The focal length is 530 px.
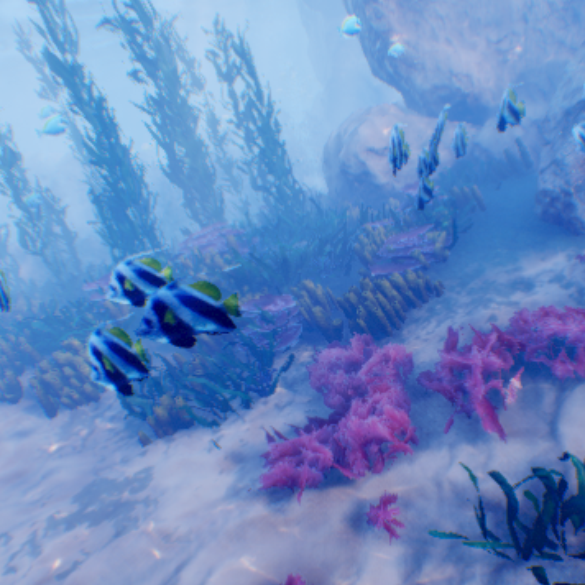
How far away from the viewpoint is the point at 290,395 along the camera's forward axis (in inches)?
316

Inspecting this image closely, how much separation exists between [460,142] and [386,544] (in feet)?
20.2

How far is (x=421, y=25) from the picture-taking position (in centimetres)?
1356

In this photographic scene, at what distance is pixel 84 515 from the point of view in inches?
261

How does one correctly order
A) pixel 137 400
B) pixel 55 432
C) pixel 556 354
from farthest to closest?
pixel 55 432 > pixel 137 400 > pixel 556 354

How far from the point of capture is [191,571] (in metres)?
5.18

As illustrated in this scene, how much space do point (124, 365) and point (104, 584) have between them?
2951mm

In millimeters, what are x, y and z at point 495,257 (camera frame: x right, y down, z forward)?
(3455, -582, 8605)

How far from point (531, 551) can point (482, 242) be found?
637 cm

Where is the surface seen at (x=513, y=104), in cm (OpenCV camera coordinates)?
(296, -248, 692)

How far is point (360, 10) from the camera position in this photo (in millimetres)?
13416

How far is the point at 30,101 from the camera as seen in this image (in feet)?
234

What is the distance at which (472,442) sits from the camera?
5.34m

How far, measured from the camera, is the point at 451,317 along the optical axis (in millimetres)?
7752

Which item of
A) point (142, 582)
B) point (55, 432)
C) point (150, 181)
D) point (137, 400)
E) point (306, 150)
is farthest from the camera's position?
point (306, 150)

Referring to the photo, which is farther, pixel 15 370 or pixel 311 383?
pixel 15 370

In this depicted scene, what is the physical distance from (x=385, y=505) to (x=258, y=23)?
197 ft

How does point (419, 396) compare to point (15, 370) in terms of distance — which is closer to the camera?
point (419, 396)

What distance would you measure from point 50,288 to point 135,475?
9652 millimetres

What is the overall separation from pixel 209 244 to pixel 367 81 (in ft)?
65.4

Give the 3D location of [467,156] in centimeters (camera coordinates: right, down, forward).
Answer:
(434, -328, 1279)

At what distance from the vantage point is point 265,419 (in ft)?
24.8

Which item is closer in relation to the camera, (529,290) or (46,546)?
(46,546)
